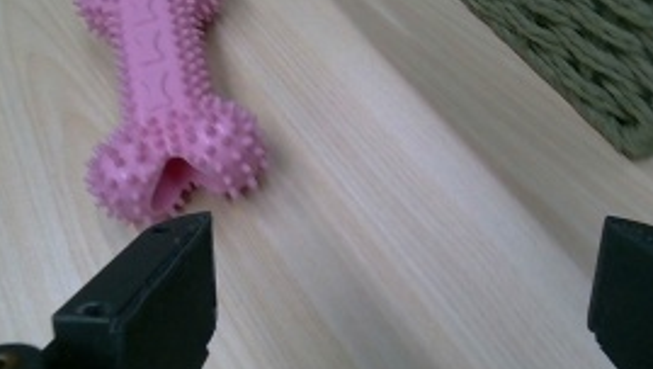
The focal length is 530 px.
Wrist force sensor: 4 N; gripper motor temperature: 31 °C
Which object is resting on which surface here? The pink bone-shaped toy is resting on the light wood-grain surface.
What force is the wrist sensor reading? The wrist force sensor reads 4 N.
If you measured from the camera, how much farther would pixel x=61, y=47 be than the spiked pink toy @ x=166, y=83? Approx. 5.4 cm.
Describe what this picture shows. A pink, spiky bone-shaped toy lies on a light wood-grain surface, with part of a green woven or knitted item in the top right corner and two black gripper fingers at the lower edges.
